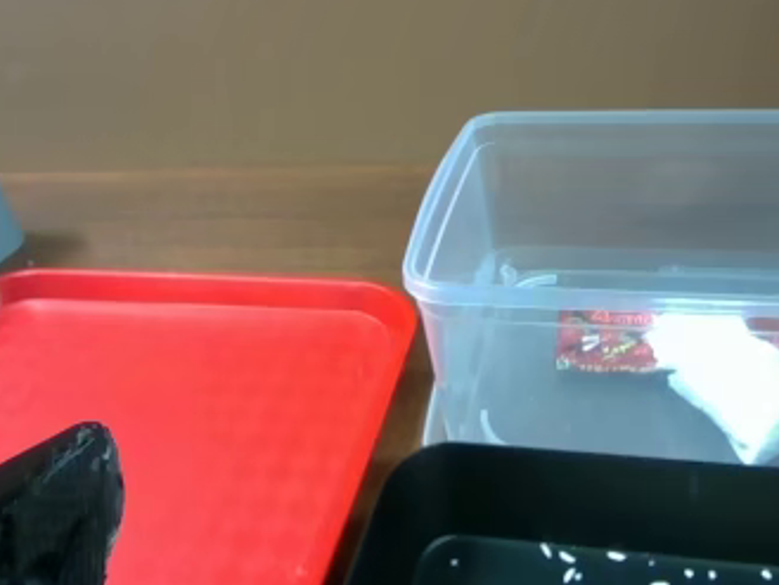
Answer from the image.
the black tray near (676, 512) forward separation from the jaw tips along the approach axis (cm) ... 14
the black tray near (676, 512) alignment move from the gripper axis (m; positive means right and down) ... [+0.07, +0.16]
